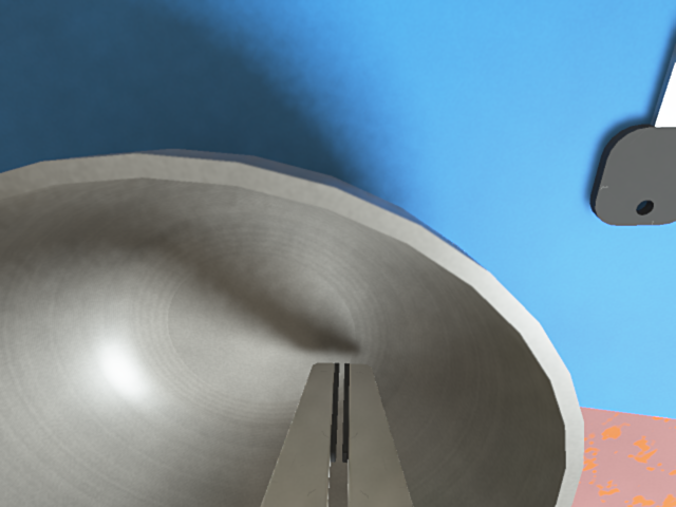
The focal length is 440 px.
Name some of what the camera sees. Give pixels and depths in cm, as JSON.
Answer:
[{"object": "bowl", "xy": [230, 327], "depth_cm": 12.6}, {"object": "key", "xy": [640, 167], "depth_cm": 10.0}]

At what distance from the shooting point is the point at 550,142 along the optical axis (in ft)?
0.329

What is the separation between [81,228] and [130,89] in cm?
3.3

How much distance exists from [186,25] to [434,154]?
0.060m

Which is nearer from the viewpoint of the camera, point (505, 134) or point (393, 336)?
point (505, 134)

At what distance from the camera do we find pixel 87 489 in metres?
0.123

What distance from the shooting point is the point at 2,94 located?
0.099 m

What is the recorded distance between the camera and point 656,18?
0.087 metres

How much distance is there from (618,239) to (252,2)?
104 millimetres

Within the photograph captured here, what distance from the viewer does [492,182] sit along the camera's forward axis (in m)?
0.106

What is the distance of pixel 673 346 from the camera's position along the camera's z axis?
129mm

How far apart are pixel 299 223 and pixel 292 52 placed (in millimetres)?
37

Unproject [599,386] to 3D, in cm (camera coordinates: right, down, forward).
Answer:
(8.3, 4.2, 13.8)

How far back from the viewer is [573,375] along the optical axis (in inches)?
5.36

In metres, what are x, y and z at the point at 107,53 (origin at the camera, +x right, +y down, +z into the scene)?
(-0.050, -0.043, 0.094)

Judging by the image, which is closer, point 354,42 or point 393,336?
point 354,42

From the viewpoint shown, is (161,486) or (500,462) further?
(161,486)

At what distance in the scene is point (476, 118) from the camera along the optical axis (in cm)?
9.8
